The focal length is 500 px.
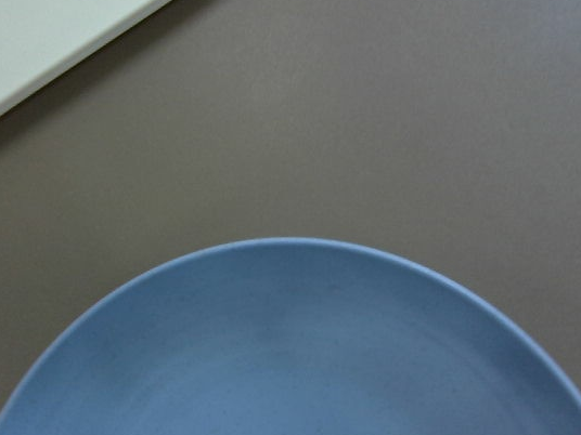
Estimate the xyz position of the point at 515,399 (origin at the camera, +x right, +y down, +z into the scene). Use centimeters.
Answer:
(7.8, 6.3, 17.5)

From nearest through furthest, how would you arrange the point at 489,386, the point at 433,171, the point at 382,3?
the point at 489,386 < the point at 433,171 < the point at 382,3

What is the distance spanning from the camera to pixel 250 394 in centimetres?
19.1

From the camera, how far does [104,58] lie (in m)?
0.246

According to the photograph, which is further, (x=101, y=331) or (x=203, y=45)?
(x=203, y=45)

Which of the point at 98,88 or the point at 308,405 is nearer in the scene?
the point at 308,405

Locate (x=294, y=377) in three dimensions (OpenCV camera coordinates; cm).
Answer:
(0.1, 6.1, 19.1)

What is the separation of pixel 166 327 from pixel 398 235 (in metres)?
0.100

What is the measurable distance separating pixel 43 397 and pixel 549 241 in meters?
0.201

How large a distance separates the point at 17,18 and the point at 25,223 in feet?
0.368

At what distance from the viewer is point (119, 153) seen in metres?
0.230

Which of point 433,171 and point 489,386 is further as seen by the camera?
point 433,171

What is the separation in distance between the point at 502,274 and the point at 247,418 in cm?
11.4

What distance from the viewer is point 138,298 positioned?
184 mm

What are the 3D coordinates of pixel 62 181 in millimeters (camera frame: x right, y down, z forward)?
(-106, -17, 229)

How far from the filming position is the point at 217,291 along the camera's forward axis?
190 mm

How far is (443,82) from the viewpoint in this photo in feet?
0.742

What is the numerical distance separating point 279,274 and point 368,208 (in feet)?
0.167

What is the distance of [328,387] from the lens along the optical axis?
189 mm

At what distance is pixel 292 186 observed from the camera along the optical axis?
0.716ft

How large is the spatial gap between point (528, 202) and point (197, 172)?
0.459 feet

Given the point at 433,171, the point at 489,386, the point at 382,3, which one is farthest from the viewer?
the point at 382,3

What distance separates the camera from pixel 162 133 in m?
0.231
